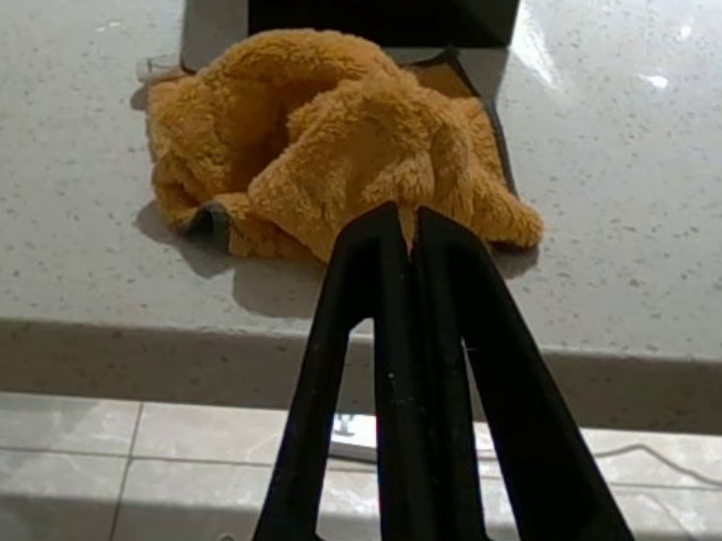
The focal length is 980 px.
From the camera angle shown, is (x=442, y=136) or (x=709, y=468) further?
(x=709, y=468)

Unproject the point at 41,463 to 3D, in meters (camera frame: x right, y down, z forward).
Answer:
(-0.436, 0.264, 1.308)

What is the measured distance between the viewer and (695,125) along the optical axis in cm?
44.7

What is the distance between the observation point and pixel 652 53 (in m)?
0.494

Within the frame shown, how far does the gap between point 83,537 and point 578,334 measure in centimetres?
104.7

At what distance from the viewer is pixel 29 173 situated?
1.224 feet

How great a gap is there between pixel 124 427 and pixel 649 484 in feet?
2.416

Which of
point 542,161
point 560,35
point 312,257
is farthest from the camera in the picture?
point 560,35

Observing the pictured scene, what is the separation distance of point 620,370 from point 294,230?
0.119m

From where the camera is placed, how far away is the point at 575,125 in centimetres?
44.1

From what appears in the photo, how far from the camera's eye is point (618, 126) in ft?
1.447

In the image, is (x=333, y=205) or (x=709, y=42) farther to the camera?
(x=709, y=42)

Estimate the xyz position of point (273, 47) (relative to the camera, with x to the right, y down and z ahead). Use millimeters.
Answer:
(-29, -74, 325)

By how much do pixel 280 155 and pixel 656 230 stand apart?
0.159 meters

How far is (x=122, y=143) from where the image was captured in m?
0.394

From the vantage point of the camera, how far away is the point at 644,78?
0.474m

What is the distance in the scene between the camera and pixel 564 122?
44.3cm

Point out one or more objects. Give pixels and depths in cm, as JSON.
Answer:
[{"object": "orange cloth", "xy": [322, 137], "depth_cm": 30.9}]
